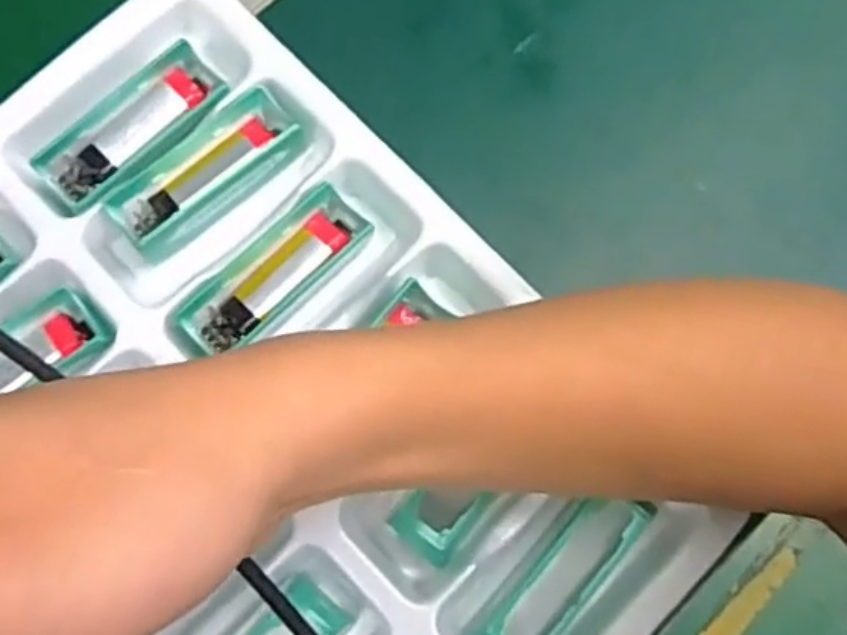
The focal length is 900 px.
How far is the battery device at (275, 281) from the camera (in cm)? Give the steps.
Endpoints: (204, 345), (341, 219)
Actual size ≈ 7.3 cm
Apparent size = sqrt((341 - 204)^2 + (345 - 219)^2) = 186 px
Distance = focal length * actual size / apparent size = 900 * 7.3 / 186 = 35.3 cm
